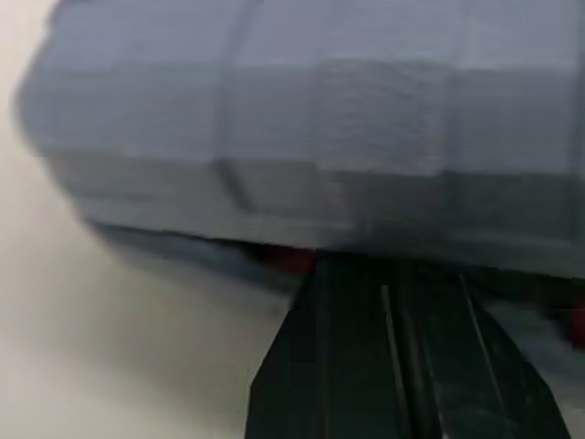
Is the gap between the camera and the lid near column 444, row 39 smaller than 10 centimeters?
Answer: Yes.
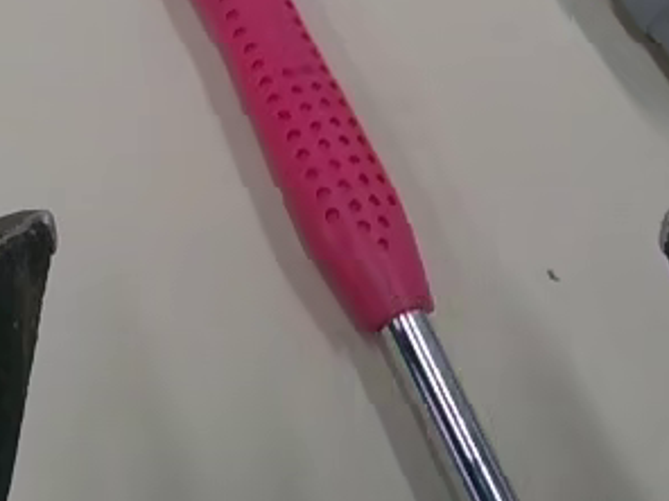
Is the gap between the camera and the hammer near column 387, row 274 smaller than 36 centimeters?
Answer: Yes.
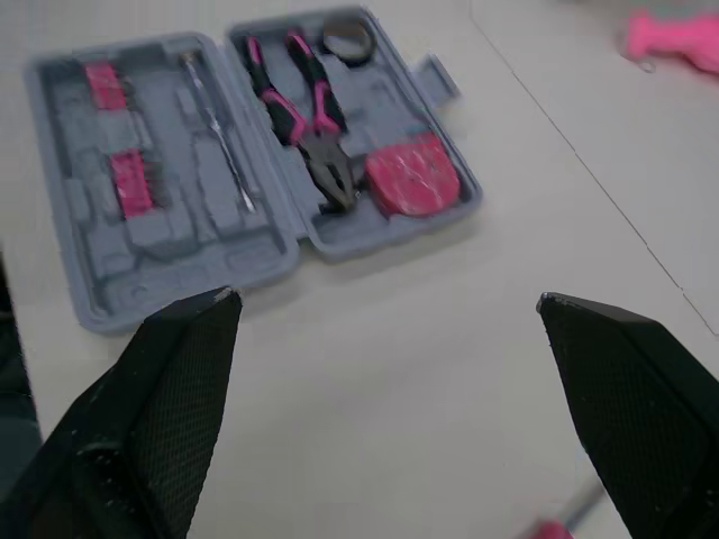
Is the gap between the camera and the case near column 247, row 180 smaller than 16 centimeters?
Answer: No.
